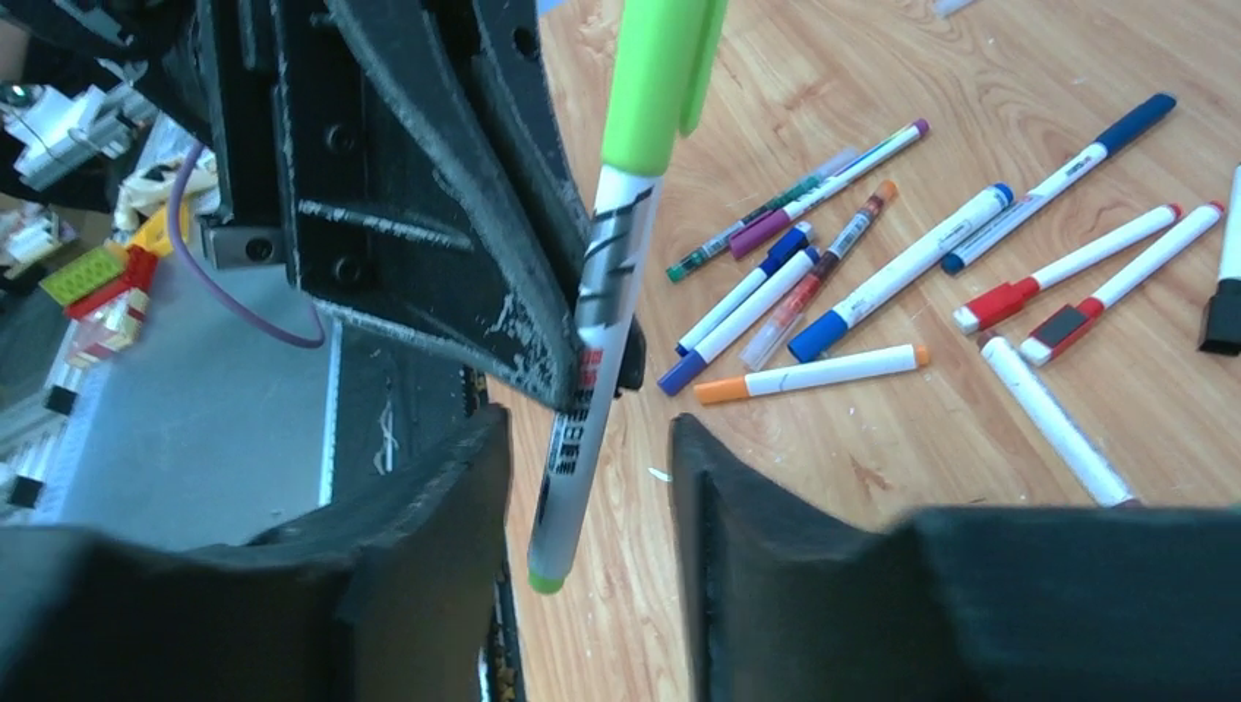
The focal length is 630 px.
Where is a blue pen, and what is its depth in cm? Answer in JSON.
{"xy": [1152, 110], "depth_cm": 32.2}
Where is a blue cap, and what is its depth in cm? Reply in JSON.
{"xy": [824, 332], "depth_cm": 33.6}
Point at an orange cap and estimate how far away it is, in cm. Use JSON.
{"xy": [722, 391], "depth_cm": 35.1}
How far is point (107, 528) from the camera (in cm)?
54.9
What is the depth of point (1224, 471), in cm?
24.8
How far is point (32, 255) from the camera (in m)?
2.82
